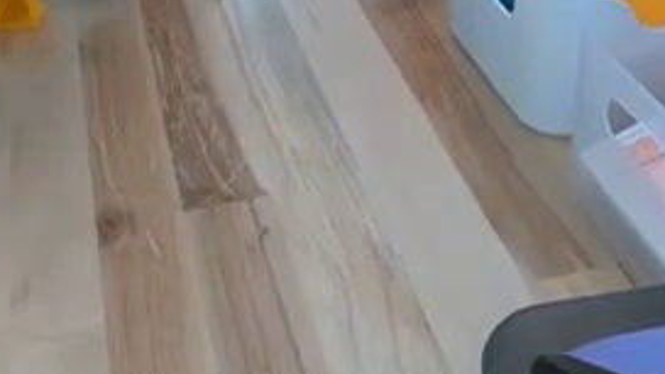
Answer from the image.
### What is the depth value of the spot at pixel (292, 84)?
455 mm

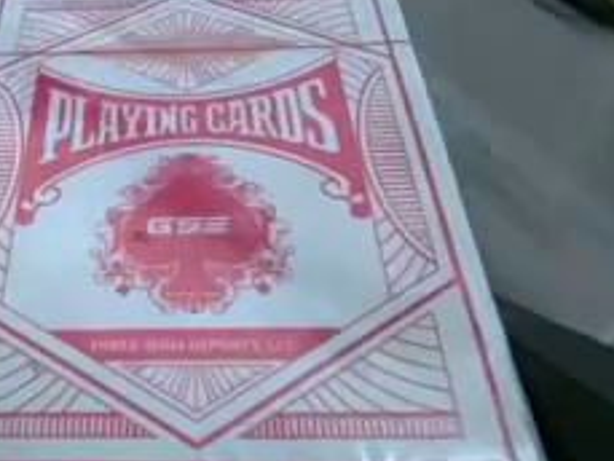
### What is the depth value of the spot at pixel (569, 17)?
2652 mm

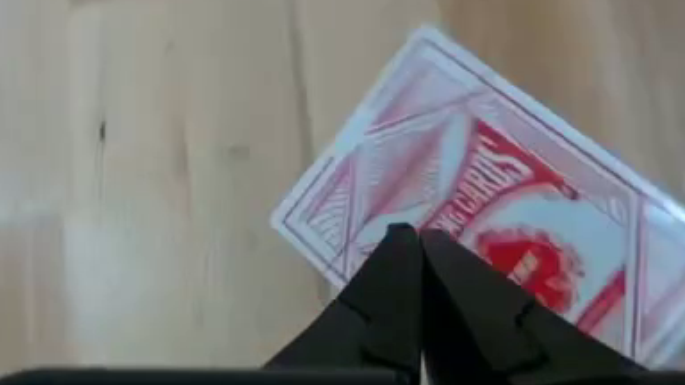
### What is the depth value of the spot at pixel (36, 323)?
207 mm

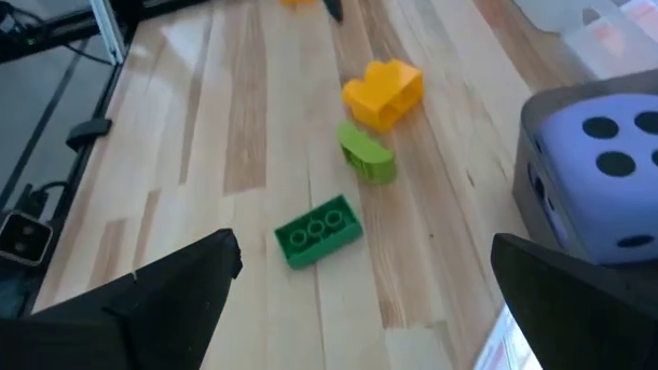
### What is the depth value of the spot at pixel (173, 213)?
349 mm

